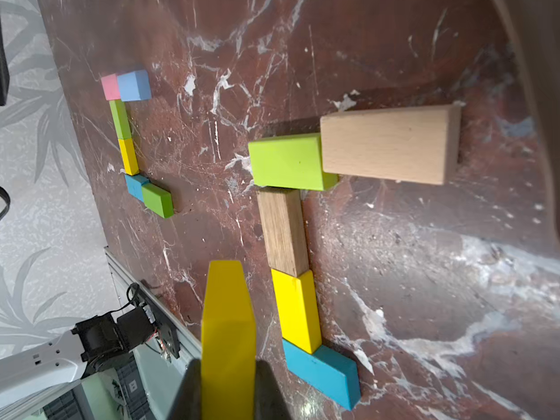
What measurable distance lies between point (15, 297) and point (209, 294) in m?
0.850

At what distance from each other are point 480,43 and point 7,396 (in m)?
0.597

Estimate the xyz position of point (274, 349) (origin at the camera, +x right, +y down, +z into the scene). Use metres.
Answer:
(-0.009, 0.129, 0.308)

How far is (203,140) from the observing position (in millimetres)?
279

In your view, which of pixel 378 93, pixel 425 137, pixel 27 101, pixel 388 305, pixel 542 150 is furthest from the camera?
pixel 27 101

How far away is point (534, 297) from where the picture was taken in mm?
148

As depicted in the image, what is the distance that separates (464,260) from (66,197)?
82.1cm

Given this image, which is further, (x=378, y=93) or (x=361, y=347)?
(x=361, y=347)

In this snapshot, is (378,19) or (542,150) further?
(378,19)

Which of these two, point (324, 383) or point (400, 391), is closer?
point (400, 391)

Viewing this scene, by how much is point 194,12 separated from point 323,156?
0.162 m

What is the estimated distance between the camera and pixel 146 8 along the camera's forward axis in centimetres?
27.5

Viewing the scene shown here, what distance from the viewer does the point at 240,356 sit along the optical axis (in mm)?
84

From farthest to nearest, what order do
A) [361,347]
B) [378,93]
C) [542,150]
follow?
[361,347] → [378,93] → [542,150]

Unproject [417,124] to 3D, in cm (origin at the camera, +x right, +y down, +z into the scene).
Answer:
(5.7, -3.4, 14.0)

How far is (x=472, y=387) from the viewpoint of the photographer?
7.10 inches

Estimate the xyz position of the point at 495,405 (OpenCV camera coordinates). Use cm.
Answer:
(10.4, 9.0, 17.5)

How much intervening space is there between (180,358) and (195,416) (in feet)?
1.753

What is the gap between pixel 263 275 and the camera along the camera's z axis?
0.280m

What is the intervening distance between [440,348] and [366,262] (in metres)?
0.054

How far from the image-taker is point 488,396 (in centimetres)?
17.6

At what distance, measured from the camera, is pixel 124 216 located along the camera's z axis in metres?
0.537

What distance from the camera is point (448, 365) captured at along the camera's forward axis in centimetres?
18.6
